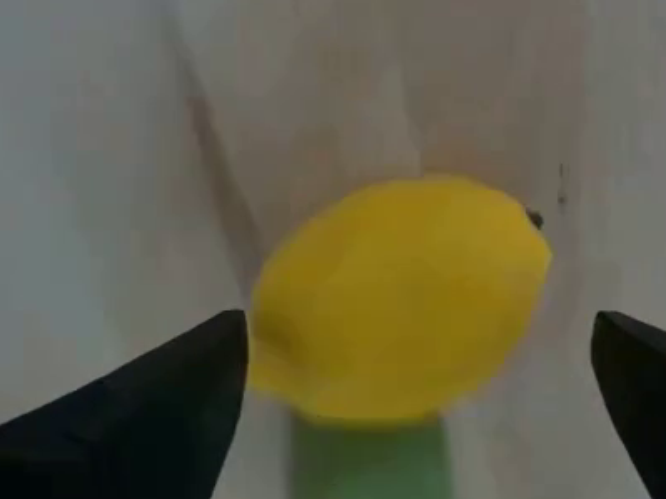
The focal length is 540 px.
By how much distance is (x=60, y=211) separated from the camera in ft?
0.450

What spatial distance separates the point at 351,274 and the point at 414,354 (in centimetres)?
2.4

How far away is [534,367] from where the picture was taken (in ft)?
0.501

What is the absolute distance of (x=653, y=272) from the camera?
14.1cm

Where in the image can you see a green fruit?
[369,474]

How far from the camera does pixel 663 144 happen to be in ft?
0.421

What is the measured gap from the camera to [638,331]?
90mm

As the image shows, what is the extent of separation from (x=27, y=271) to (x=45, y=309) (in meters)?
0.011

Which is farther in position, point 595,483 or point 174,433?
point 595,483

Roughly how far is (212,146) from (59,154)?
36 millimetres

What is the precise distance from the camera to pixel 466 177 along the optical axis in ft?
0.433

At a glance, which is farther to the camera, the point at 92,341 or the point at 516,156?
the point at 92,341

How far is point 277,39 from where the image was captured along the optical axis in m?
0.121

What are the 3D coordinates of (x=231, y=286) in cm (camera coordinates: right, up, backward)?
(-2.6, -0.9, -14.4)

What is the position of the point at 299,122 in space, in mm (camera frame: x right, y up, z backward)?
(-8, 30, -128)

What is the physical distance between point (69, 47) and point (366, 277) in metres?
0.082

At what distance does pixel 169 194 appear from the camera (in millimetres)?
135
